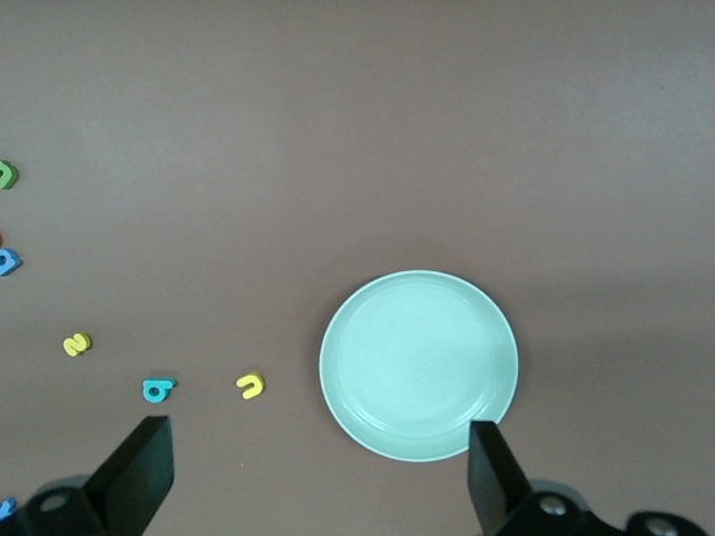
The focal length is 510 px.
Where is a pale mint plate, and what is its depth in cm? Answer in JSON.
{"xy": [420, 348], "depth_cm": 52.2}
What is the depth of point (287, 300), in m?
0.525
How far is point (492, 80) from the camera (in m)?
0.497
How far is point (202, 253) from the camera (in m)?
0.523
